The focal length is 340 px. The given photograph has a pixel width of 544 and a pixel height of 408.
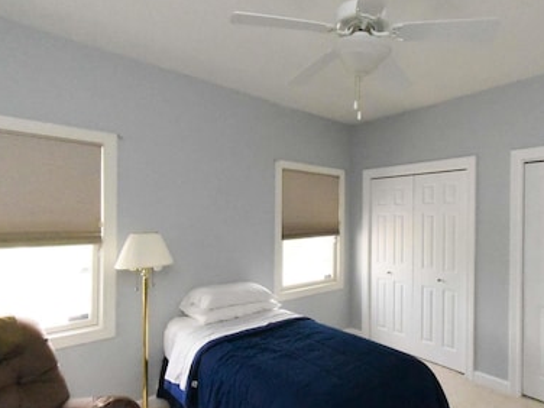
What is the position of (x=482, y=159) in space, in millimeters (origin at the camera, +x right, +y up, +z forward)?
(1957, 408, 2817)

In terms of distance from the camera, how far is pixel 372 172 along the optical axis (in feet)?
12.6

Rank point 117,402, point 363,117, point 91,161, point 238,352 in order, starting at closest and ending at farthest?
point 117,402 → point 238,352 → point 91,161 → point 363,117

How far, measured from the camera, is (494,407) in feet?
7.82

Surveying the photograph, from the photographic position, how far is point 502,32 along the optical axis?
6.28ft

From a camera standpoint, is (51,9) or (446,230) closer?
(51,9)

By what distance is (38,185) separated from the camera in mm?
2474

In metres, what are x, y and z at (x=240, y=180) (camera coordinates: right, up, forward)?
(-0.24, 0.22, 3.29)

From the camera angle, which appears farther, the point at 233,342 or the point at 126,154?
the point at 126,154

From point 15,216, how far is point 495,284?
11.8 ft

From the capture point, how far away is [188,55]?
265cm

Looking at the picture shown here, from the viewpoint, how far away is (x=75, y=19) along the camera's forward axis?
2.32m

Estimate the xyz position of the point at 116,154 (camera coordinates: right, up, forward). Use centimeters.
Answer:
(-107, 36, 271)

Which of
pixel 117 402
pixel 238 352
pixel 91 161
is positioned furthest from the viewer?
pixel 91 161

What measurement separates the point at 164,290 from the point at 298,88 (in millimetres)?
2068

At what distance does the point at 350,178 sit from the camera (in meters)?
4.13

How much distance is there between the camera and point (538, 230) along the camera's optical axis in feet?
7.96

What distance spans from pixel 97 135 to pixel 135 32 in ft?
2.46

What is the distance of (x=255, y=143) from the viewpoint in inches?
133

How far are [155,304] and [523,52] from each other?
3308 mm

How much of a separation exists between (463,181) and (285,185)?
1783mm

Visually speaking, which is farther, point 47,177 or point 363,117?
point 363,117

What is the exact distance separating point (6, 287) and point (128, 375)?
100 cm
